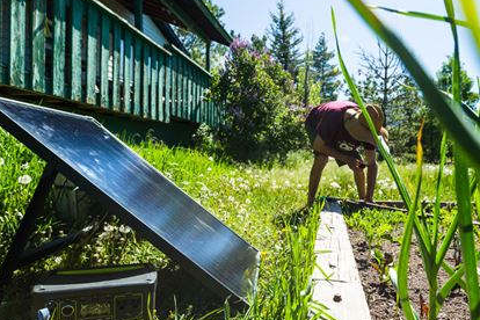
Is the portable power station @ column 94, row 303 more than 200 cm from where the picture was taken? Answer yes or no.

no

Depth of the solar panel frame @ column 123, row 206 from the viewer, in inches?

51.9 in.

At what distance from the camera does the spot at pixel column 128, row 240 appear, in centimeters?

The depth is 214.2 cm.

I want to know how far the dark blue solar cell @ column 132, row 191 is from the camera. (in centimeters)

I'd estimate 159.8 cm.

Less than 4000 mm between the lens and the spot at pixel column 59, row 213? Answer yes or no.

yes

